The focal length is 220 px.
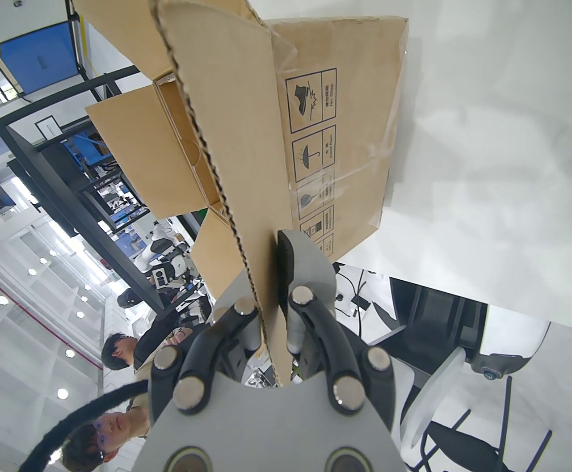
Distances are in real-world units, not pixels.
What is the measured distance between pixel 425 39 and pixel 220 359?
1.018 feet

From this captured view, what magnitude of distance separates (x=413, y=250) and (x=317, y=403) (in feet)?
1.221

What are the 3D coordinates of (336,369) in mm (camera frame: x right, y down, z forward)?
(19, 39, 64)

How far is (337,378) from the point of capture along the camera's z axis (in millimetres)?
63

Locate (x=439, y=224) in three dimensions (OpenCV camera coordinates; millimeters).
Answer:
(241, -20, 294)

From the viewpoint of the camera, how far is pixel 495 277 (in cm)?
27.2

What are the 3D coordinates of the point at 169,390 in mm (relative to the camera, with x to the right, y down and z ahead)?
(-31, 46, 65)

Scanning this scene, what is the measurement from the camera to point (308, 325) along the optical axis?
0.241 ft

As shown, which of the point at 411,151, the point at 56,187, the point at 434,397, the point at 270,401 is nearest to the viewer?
the point at 270,401

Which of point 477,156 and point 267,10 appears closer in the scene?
point 477,156

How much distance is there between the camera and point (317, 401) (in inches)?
2.43

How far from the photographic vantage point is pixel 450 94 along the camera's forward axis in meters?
0.199

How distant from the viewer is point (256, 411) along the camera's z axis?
6.1cm

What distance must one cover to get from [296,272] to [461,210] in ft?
0.964

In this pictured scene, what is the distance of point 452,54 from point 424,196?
0.543 ft

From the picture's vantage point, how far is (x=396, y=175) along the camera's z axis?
30.0cm

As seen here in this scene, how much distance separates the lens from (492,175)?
0.702 ft

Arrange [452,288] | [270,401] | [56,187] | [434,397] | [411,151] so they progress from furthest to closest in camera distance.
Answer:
[56,187] > [434,397] > [452,288] > [411,151] > [270,401]

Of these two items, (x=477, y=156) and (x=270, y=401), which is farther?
(x=477, y=156)

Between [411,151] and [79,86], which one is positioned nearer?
[411,151]

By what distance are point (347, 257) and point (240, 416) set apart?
0.486m

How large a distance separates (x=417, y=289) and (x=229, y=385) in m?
0.943

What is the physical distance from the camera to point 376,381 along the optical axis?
2.53 inches
